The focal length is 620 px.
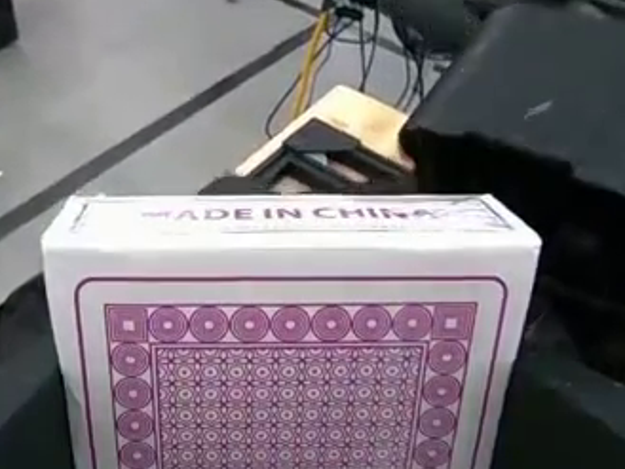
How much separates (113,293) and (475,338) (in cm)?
5.0

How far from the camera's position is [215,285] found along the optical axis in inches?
3.16

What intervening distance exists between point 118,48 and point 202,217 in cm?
247.4

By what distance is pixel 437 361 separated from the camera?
89 millimetres

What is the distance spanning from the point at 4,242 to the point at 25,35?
108.5 cm

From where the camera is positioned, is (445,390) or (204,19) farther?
(204,19)

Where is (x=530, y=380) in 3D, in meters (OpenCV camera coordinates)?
(0.029, 0.020, 0.088)

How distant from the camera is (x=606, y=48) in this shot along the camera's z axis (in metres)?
0.117

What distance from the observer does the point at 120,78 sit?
2213 mm

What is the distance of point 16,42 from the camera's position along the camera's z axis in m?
2.253

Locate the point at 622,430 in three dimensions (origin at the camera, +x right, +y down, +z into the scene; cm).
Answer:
(3.4, 2.2, 7.3)

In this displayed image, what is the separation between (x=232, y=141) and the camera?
204.7 cm

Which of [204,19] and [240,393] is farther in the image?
[204,19]

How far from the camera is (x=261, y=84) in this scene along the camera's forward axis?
2299 millimetres

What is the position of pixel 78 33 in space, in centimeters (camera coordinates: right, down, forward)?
(-93.0, -80.4, 236.1)

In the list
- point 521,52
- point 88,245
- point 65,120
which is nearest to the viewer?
point 88,245

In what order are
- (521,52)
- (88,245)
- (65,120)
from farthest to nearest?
(65,120) → (521,52) → (88,245)

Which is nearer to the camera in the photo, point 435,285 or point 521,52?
point 435,285

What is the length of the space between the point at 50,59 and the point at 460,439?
2448 millimetres

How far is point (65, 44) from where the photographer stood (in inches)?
90.44

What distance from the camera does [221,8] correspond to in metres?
2.670

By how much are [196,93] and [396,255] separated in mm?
2237

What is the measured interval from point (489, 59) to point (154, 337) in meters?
0.084
